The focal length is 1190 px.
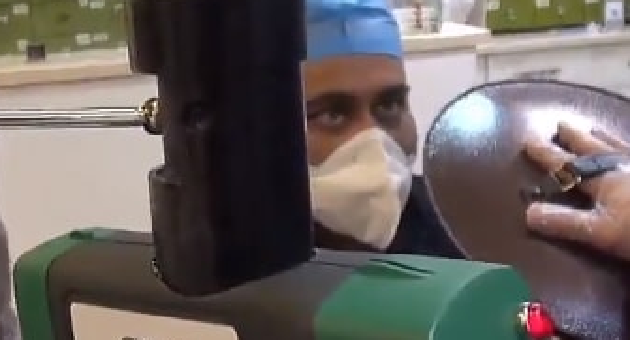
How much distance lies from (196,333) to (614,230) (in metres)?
0.33

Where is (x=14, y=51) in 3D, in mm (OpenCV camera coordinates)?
(-597, -236, 2331)

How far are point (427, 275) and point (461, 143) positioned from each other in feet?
1.15

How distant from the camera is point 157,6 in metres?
0.44

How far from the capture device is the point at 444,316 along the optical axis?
1.37ft

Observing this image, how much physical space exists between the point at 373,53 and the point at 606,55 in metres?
2.68

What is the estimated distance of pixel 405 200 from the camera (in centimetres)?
142

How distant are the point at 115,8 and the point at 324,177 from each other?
101cm

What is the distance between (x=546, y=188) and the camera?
75 centimetres

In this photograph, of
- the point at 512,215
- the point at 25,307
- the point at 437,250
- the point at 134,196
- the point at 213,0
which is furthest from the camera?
the point at 134,196

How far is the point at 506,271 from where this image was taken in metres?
0.45

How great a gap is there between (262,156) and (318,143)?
96cm

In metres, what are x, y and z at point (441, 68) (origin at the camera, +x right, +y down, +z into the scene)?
(0.24, -0.20, 2.35)

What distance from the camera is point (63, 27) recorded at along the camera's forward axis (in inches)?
92.4

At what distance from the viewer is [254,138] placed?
46 centimetres

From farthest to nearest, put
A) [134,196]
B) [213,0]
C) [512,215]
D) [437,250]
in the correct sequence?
[134,196] → [437,250] → [512,215] → [213,0]

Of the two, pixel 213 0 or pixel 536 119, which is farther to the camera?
pixel 536 119

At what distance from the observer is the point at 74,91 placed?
2196 mm

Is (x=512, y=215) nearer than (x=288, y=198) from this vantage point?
No

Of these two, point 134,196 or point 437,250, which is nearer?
point 437,250

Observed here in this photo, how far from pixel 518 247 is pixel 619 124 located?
0.20 m

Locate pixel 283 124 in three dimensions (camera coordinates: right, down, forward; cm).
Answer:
(-1, -2, 46)

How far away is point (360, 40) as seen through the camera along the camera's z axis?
1436 millimetres
